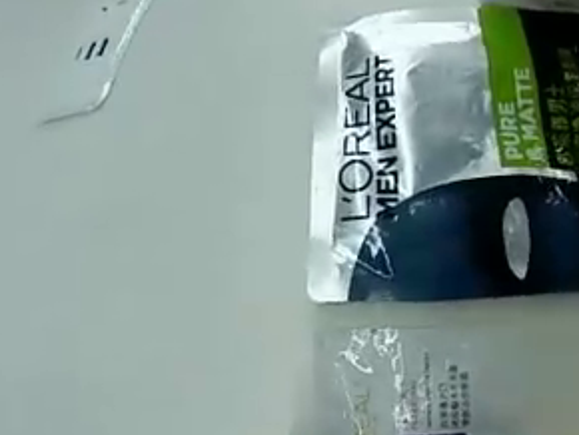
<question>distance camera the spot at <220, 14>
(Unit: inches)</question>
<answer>It's 7.5 inches away.</answer>
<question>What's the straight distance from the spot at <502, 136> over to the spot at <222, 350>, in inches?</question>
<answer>I'd say 4.7 inches.</answer>
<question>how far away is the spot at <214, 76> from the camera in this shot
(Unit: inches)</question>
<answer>Close to 6.9 inches.</answer>
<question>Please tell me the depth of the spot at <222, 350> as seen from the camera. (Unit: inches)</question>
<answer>The depth is 5.4 inches.</answer>
